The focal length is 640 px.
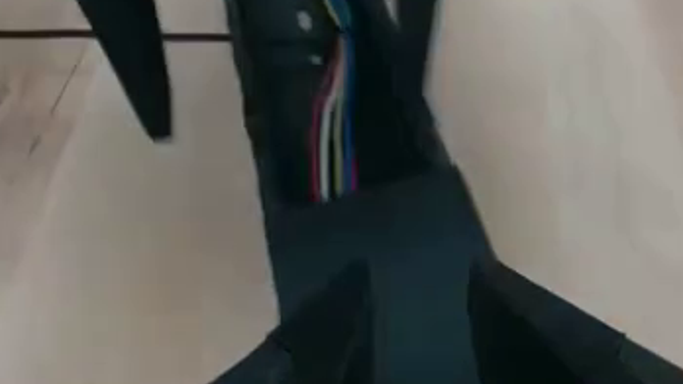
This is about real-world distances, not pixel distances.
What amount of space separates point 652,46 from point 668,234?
0.092 metres

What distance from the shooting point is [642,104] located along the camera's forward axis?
0.247 m

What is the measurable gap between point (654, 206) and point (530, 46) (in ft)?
0.290

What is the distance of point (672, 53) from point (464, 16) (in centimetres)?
8.9

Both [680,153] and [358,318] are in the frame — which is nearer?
[358,318]

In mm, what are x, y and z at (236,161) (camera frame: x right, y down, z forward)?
(-41, -12, 254)

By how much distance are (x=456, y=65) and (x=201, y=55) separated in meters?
0.117

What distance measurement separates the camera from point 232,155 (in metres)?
0.257

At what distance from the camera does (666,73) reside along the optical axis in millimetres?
254

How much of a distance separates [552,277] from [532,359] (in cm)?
14.3

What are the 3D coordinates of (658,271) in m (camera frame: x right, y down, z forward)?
(0.106, 0.026, 0.208)

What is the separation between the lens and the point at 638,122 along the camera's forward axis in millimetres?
242

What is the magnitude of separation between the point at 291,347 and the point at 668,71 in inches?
9.46

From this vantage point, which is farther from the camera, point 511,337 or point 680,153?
point 680,153

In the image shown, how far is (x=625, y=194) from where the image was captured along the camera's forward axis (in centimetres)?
22.6

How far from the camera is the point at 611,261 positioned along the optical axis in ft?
0.698

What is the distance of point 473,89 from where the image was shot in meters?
0.259

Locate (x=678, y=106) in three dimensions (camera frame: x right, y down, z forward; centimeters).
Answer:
(13.3, -3.4, 24.4)

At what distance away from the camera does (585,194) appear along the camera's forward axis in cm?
22.9

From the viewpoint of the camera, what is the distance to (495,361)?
9.0 cm
